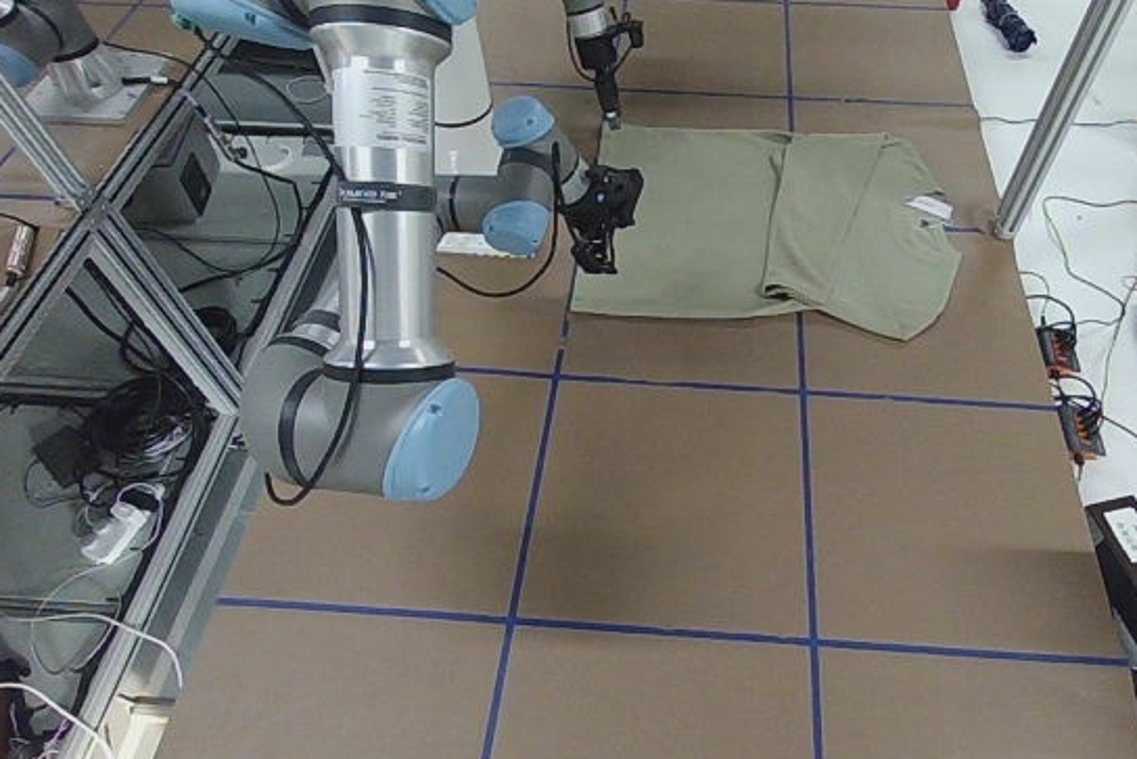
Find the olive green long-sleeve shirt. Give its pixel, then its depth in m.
(853, 226), 1.453 m
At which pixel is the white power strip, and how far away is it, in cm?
(124, 521), 184.3 cm
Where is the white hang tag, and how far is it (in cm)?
(922, 201), 148.7 cm
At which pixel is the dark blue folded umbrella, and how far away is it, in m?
(1016, 32), 1.974 m
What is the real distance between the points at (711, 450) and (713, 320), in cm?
25.6
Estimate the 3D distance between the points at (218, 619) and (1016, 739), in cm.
102.6
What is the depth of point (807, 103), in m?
1.688
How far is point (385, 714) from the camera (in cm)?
95.5
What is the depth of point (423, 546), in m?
1.082
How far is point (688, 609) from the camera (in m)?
1.029
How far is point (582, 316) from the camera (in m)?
1.321
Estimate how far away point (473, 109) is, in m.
1.262
